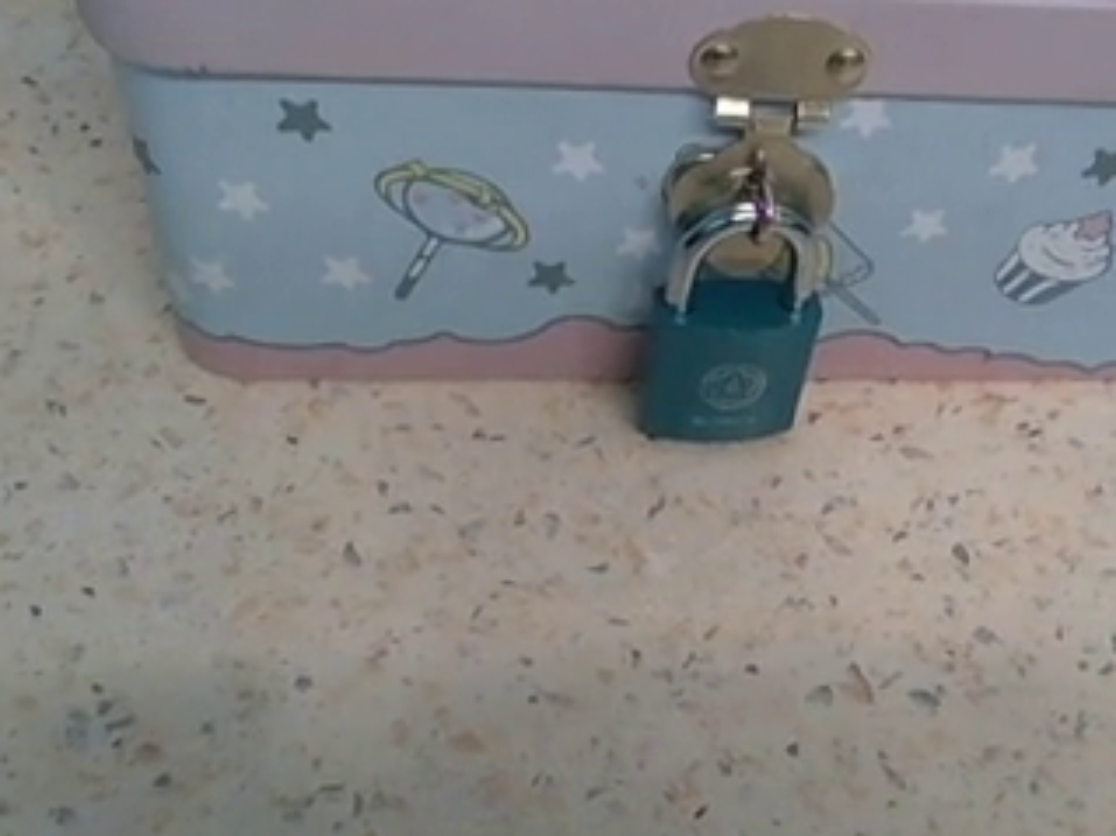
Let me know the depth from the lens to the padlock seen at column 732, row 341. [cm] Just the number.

19.5

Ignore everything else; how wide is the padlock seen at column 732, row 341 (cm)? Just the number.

2.4

